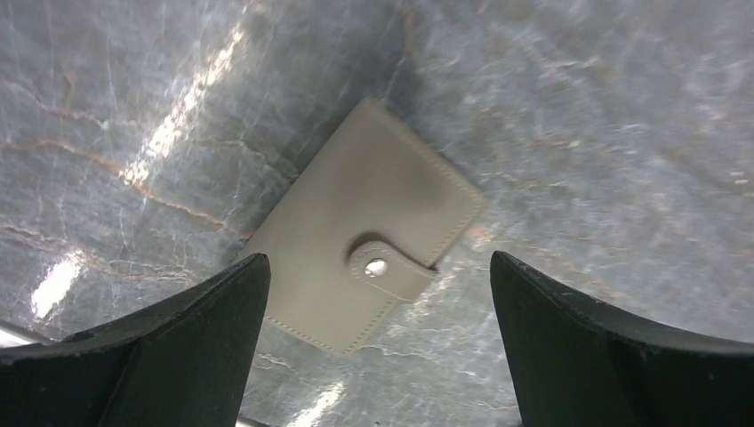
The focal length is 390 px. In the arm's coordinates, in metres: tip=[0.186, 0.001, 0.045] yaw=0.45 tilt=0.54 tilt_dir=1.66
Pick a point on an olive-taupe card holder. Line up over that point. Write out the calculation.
Olive-taupe card holder: at (375, 211)
Where the gripper would land: (365, 232)
Error right in the picture ≈ 0.006 m
Error up in the picture ≈ 0.009 m
Picture right, in the arm's axes = (cos(yaw), sin(yaw)) = (cos(0.45), sin(0.45)) = (0.900, 0.435)
Picture up, in the arm's axes = (-sin(yaw), cos(yaw)) = (-0.435, 0.900)
Move = error right × picture right + error up × picture up = 0.006 × (0.900, 0.435) + 0.009 × (-0.435, 0.900) = (0.001, 0.011) m
Target = tip + move = (0.186, 0.001) + (0.001, 0.011) = (0.187, 0.012) m
Length of the move = √(0.001² + 0.011²) = 0.011 m
Already lined up (within 0.02 m)? 0.011 < 0.02, so yes
